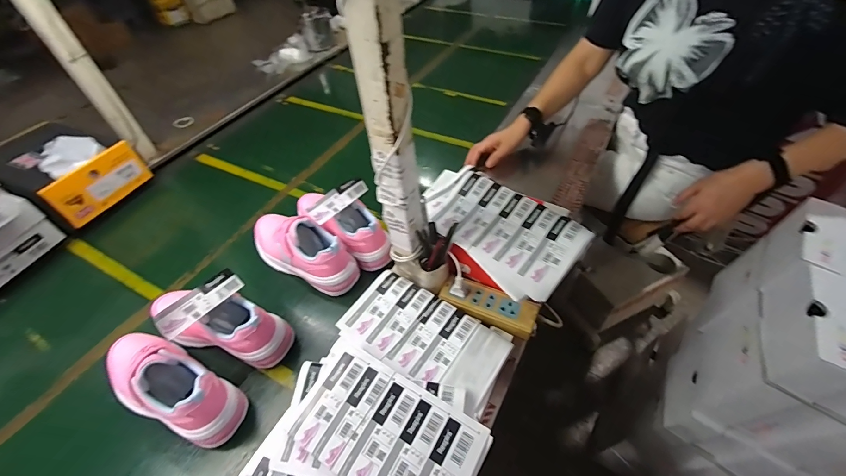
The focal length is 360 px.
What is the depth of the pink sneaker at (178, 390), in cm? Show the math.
Edge pixels: (107, 351), (242, 423)
True size parallel to the image plane ≈ 22.3 cm
Size in pixels = sqrt((242 - 107)^2 + (423 - 351)^2) = 153 px
Distance = focal length * true size / size in pixels = 360 * 22.3 / 153 = 52.5 cm
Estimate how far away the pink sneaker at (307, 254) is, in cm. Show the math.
Edge pixels: (254, 225), (359, 277)
True size parallel to the image plane ≈ 22.5 cm
Size in pixels = sqrt((359 - 254)^2 + (277 - 225)^2) = 117 px
Distance = focal length * true size / size in pixels = 360 * 22.5 / 117 = 69.2 cm
